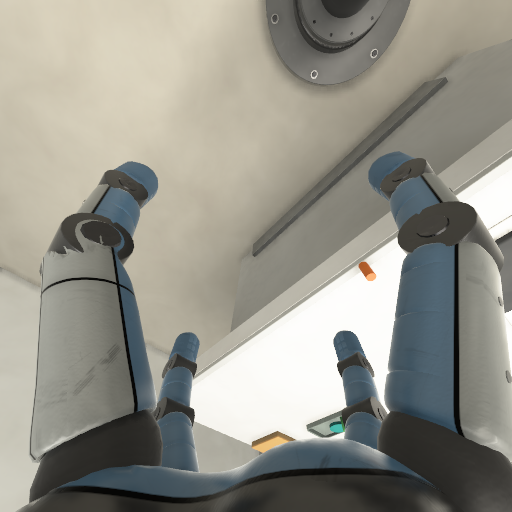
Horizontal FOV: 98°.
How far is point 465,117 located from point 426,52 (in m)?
0.461

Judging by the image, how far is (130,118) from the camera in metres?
0.970

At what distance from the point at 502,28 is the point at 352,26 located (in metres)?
0.588

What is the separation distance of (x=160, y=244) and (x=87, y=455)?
1.363m

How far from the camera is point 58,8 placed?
2.630 ft

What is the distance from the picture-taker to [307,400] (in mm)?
644

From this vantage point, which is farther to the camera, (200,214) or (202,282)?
(202,282)

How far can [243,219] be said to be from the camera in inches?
47.02

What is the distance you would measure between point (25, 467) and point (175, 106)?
1.733 meters

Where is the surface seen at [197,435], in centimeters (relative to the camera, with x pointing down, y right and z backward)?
(127.3, -41.5, -158.0)

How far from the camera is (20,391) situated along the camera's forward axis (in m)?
1.136

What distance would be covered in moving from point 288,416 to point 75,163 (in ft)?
4.614

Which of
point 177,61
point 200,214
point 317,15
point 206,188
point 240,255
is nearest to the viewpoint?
point 317,15

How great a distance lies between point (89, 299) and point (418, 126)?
101.2 centimetres

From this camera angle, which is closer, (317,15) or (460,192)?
(460,192)

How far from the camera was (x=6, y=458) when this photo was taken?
0.984 meters

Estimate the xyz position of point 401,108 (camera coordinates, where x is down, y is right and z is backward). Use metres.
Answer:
(-0.587, 0.579, -0.887)

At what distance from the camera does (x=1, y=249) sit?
4.390 ft

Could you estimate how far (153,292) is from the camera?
4.844ft

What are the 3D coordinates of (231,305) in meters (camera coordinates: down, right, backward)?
(0.337, -0.167, -1.515)

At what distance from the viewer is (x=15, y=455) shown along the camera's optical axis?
1.005 metres

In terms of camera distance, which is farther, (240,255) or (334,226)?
(240,255)

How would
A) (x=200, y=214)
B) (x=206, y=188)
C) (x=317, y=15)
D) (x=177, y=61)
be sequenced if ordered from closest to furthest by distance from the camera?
(x=317, y=15)
(x=177, y=61)
(x=206, y=188)
(x=200, y=214)
